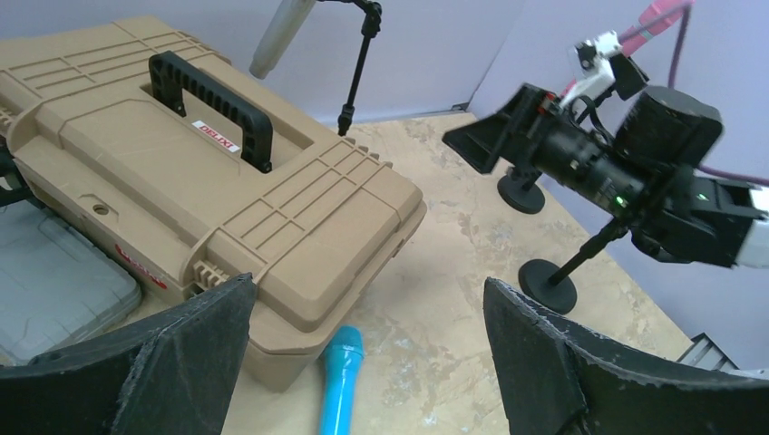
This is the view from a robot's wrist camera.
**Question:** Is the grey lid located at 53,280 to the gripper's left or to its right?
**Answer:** left

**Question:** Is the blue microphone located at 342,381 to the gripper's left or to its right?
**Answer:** left

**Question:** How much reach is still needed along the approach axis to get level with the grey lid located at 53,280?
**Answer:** roughly 14.4 centimetres

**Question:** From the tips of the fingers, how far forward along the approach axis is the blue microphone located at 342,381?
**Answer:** roughly 7.9 centimetres

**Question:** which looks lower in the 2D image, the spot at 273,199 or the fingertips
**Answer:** the fingertips

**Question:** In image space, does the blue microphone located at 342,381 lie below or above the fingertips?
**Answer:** below

